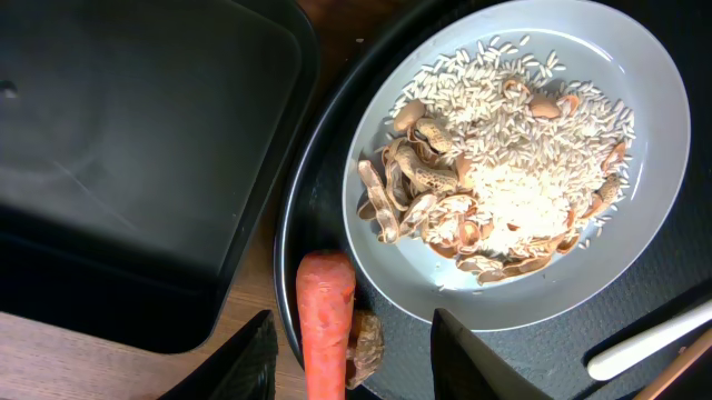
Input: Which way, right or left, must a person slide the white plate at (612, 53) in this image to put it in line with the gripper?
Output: left
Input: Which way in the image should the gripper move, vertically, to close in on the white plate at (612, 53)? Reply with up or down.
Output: up
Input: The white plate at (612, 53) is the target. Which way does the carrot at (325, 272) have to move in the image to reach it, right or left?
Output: right
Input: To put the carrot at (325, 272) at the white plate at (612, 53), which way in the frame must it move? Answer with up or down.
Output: up
